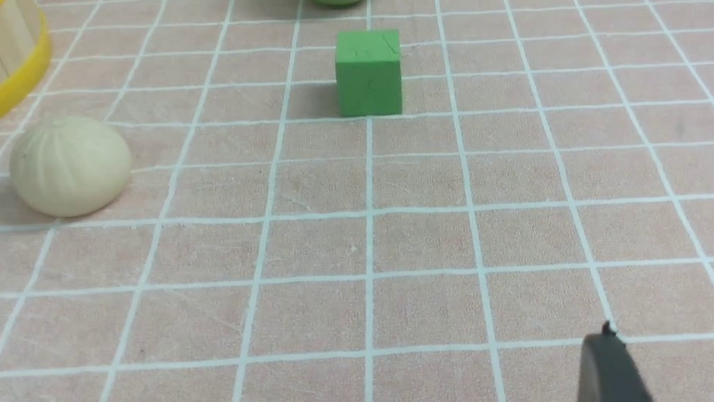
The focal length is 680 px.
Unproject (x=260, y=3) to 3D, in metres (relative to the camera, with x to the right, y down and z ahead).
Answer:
(-0.068, -0.139, 0.491)

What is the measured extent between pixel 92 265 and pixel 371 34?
187 millimetres

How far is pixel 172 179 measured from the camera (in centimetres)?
35.2

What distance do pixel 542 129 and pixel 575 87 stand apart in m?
0.046

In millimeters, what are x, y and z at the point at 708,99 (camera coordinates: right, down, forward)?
(194, -56, 365)

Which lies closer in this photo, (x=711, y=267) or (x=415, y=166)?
(x=711, y=267)

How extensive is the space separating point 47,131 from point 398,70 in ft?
0.561

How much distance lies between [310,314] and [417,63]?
0.199 m

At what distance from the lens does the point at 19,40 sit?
0.415 metres

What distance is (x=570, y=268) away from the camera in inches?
11.24

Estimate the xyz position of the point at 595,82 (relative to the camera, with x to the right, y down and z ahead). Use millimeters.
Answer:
(138, -69, 386)

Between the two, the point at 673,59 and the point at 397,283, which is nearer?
the point at 397,283

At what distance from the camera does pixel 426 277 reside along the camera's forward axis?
29.0 centimetres

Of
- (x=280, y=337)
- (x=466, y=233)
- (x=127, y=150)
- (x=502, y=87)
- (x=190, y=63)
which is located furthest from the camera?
(x=190, y=63)

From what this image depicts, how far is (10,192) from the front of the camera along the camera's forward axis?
356mm

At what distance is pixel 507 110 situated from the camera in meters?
0.374

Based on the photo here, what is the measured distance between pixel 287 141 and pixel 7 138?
6.08 inches

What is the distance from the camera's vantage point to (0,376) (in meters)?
0.273

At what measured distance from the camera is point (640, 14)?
0.440 meters

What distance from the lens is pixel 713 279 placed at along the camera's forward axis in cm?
27.3

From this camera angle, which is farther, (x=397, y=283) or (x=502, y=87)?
(x=502, y=87)

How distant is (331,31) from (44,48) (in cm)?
17.8

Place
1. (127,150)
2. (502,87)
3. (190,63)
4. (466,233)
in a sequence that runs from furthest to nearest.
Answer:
(190,63), (502,87), (127,150), (466,233)
